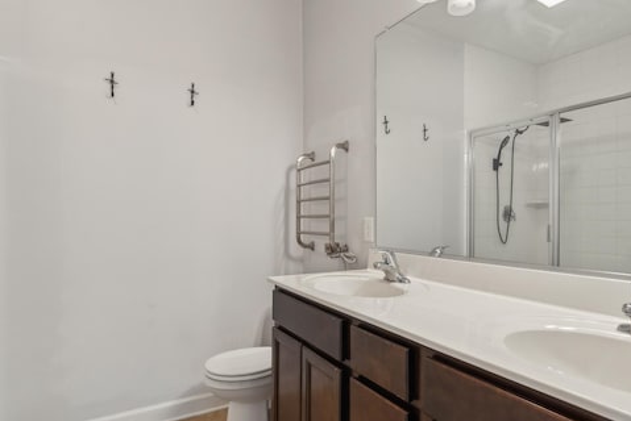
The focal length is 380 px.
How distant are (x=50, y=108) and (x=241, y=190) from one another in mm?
988

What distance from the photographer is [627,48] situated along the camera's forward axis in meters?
0.95

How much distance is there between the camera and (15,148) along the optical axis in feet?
6.25

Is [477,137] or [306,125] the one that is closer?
[477,137]

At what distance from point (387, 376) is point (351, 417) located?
9.9 inches

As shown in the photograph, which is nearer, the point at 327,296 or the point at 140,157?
the point at 327,296

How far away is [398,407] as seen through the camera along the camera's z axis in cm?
89

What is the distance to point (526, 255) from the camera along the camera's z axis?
1.19 m

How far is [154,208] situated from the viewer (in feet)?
7.10

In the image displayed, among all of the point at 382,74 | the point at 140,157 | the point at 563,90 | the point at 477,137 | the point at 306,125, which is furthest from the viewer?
the point at 306,125

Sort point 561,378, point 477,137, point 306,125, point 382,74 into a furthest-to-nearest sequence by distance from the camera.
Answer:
point 306,125, point 382,74, point 477,137, point 561,378

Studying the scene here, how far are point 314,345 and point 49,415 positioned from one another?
4.98 ft

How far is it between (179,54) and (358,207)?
1316 mm

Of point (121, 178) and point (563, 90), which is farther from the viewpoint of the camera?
point (121, 178)

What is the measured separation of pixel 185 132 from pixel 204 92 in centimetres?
26

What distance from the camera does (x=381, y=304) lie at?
1128 mm

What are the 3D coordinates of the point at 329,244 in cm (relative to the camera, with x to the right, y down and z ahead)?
(9, 18, 209)

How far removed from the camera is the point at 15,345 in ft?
6.18

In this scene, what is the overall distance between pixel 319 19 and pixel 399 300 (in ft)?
6.19

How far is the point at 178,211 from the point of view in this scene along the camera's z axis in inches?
87.1

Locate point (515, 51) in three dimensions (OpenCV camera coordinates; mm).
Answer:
(678, -536, 1252)

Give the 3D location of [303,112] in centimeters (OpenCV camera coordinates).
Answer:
(-7, -65, 256)

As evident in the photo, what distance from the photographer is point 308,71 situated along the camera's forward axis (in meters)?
2.49
